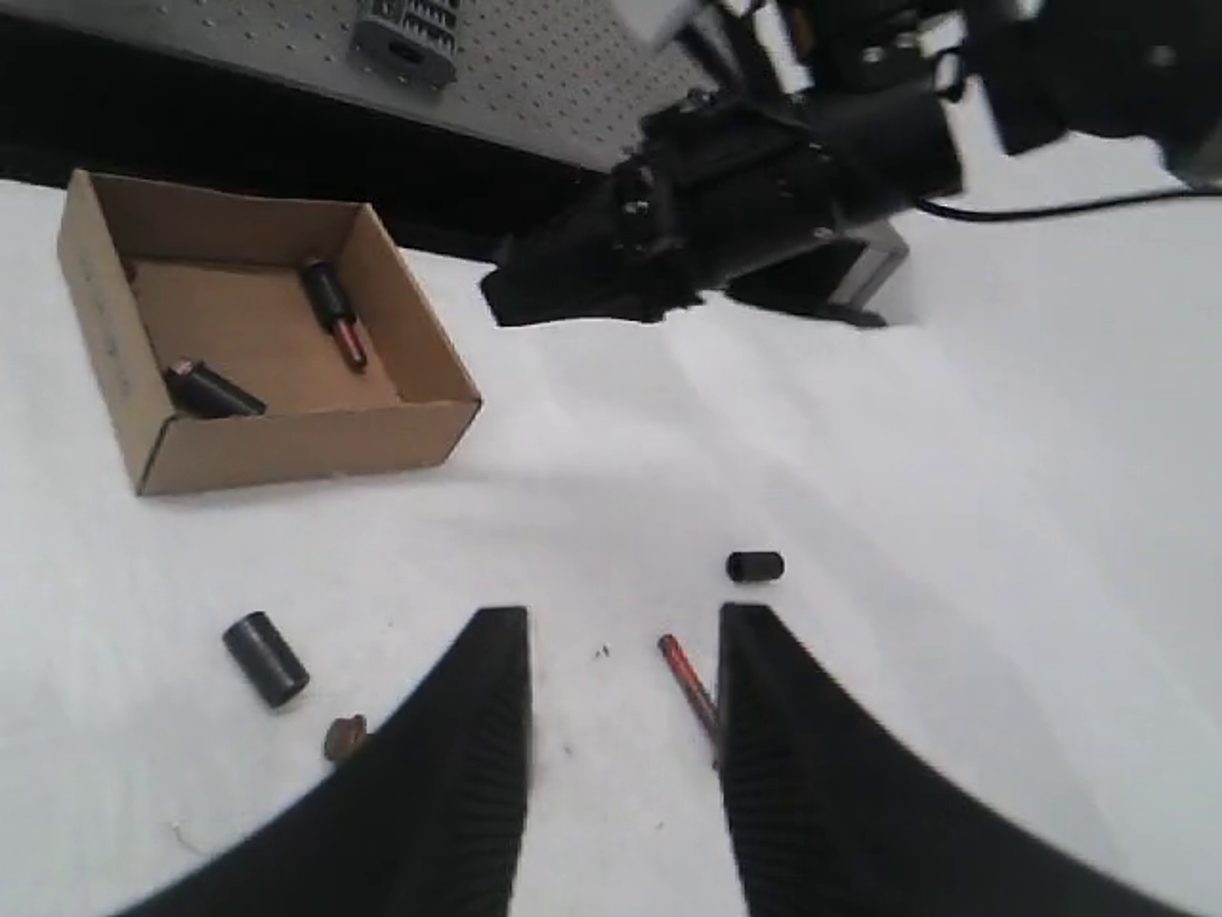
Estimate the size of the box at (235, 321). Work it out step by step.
Physical size ≈ 15.4 cm
Endpoints: (85, 337), (427, 302)
Size in the image = √((427 − 85)² + (337 − 302)²) = 344 px
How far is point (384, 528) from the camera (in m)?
0.437
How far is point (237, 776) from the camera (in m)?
0.328
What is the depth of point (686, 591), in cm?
52.1
